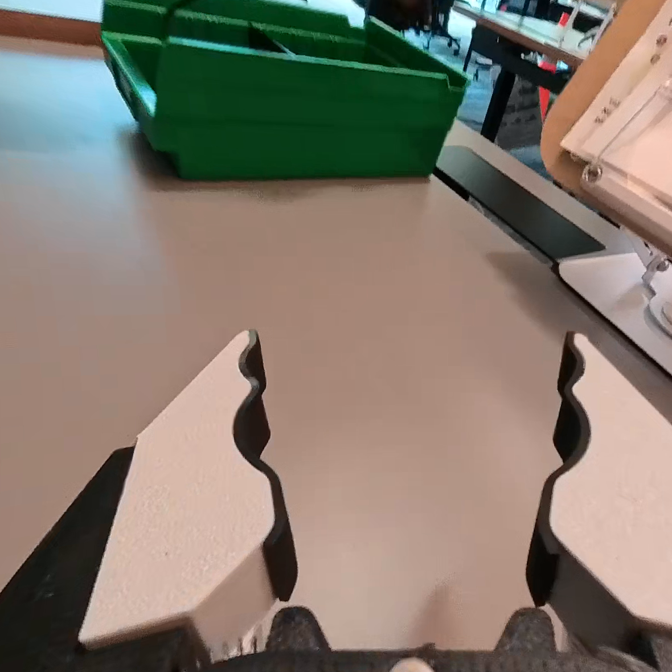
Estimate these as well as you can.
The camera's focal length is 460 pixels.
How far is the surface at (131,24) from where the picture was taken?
50.6 centimeters
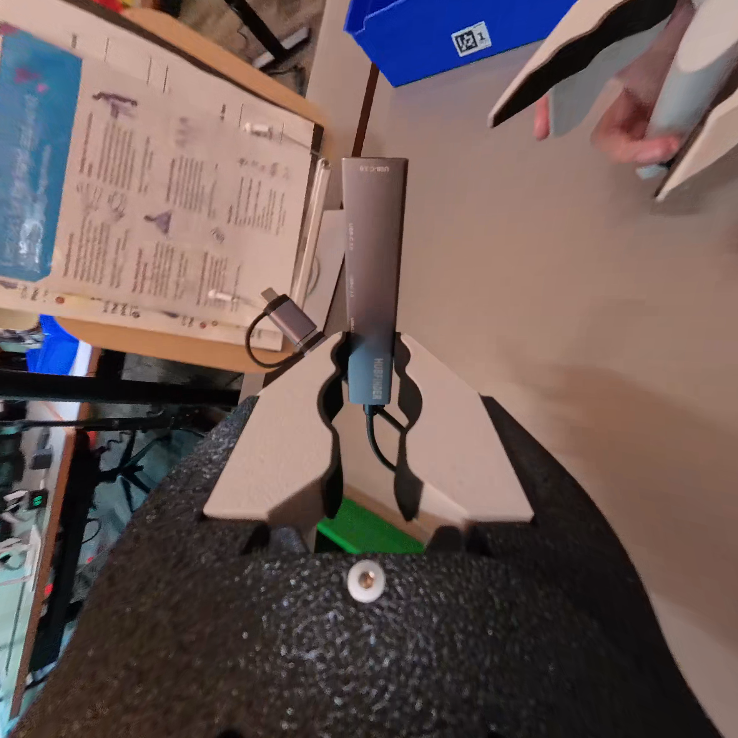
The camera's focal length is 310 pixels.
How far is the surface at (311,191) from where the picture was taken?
38.0 centimeters
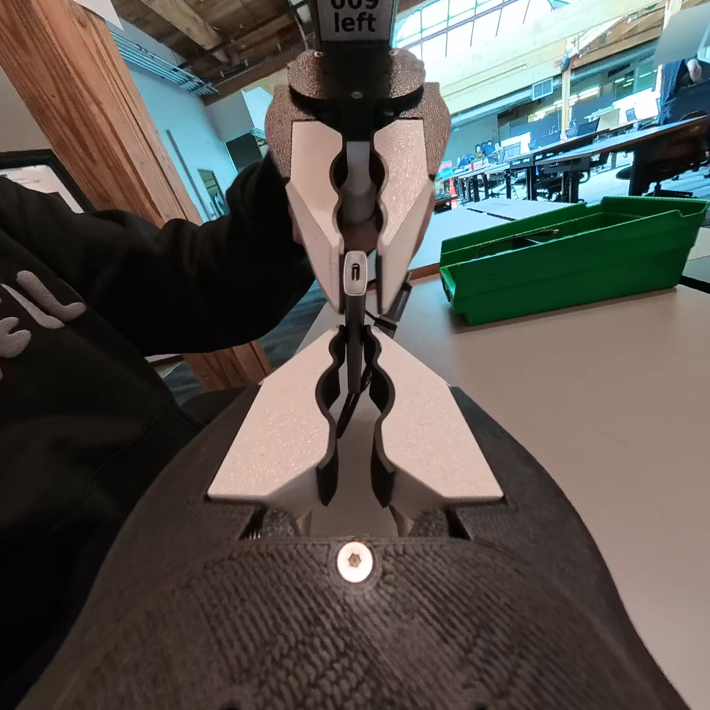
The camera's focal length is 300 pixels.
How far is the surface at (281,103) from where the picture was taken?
15.5 centimeters
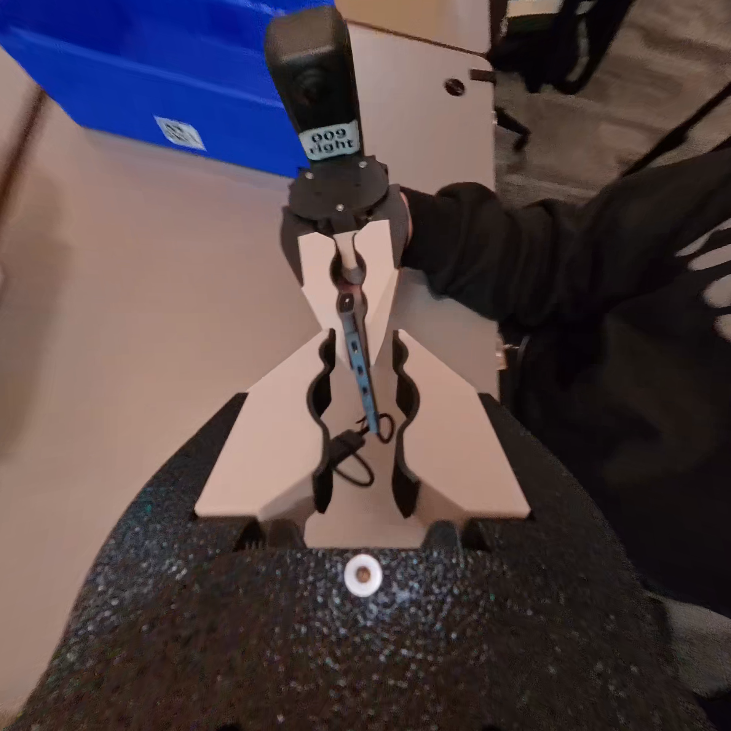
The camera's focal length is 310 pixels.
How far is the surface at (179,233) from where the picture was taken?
36.3 centimeters
